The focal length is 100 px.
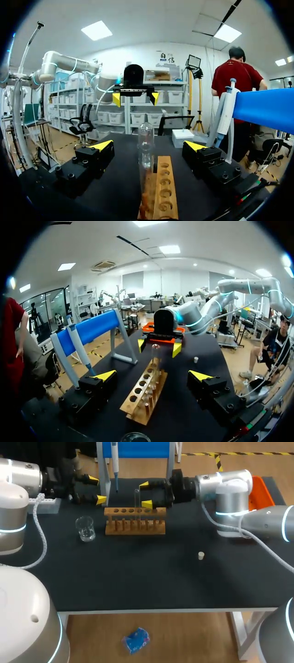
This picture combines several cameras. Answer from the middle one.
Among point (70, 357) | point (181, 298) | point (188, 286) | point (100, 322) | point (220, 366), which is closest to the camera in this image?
point (100, 322)

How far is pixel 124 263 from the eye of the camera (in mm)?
3248

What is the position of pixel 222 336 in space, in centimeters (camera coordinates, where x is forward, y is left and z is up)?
(177.8, -158.6, -1.1)

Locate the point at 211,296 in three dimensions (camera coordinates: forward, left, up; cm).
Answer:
(143.8, -110.1, 72.4)

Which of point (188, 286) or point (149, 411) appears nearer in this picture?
point (149, 411)

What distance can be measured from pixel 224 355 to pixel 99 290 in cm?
582.6

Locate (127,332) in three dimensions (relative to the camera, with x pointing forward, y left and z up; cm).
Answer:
(258.4, 64.6, 9.8)

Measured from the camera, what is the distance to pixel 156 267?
4.164m

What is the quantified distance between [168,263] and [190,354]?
14.808 ft

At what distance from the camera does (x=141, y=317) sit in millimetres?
4124

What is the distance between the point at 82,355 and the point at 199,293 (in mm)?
1908

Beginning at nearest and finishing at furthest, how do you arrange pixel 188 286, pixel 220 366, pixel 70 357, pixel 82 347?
pixel 82 347 < pixel 220 366 < pixel 70 357 < pixel 188 286

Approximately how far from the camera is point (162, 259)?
2884 mm

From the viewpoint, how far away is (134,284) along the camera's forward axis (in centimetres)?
531.1

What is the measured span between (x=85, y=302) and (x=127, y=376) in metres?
4.815

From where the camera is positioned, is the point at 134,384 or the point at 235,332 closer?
the point at 134,384

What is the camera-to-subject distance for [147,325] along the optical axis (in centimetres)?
75.7

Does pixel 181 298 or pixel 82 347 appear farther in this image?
pixel 181 298

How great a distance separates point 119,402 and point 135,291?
605.0cm

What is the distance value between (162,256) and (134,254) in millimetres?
1083

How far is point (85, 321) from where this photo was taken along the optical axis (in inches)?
10.34

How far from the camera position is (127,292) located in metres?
5.658

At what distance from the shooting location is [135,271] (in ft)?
15.528
